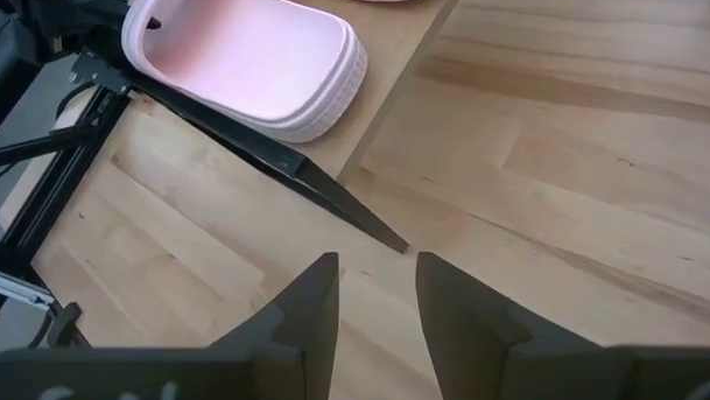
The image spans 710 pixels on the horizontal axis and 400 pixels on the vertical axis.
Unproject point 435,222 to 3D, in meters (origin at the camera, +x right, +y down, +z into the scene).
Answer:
(0.071, 0.020, 0.336)

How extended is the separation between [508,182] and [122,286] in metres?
0.47

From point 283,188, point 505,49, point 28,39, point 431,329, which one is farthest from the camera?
point 283,188

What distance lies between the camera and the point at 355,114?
225 millimetres

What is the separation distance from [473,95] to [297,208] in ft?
0.69

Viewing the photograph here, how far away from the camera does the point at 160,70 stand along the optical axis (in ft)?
0.82

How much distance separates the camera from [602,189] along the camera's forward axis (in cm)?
29.0

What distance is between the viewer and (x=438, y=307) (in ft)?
0.28

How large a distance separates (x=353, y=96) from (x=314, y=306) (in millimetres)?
163

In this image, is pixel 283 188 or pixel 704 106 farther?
pixel 283 188

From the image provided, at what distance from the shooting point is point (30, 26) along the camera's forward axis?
0.28 meters

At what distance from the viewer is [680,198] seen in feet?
0.88

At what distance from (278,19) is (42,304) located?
22.04 inches

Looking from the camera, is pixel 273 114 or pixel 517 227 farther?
pixel 517 227

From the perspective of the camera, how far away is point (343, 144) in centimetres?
22.1

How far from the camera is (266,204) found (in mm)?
423

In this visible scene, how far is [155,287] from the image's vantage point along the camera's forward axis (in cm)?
45.4

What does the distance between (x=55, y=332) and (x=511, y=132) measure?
606 millimetres

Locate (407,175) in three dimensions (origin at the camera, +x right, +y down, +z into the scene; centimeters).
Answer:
(5.0, -2.3, 36.2)

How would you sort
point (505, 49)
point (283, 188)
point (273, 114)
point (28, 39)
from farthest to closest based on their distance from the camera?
point (283, 188)
point (505, 49)
point (28, 39)
point (273, 114)

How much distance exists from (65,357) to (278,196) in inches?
15.40

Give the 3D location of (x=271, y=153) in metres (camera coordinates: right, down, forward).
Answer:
(-0.043, -0.024, 0.193)

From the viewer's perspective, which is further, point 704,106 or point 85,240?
point 85,240
